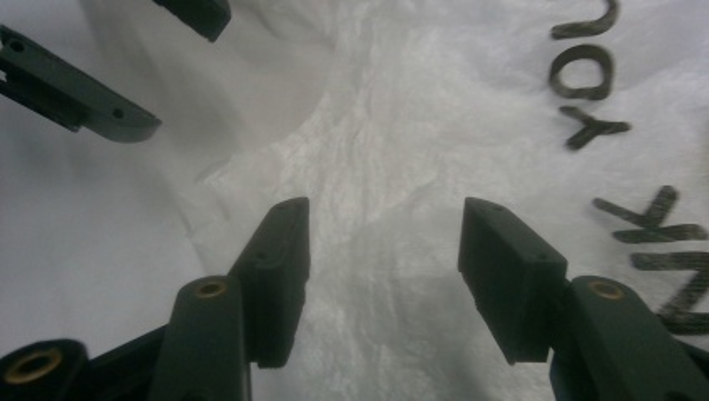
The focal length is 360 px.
### Give the pixel coordinates of the bag. Answer skip if you can't see it.
[418, 126]

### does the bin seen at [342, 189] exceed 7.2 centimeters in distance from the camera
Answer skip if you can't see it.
skip

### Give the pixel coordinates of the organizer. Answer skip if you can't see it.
skip

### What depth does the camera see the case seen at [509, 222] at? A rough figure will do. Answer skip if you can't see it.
skip

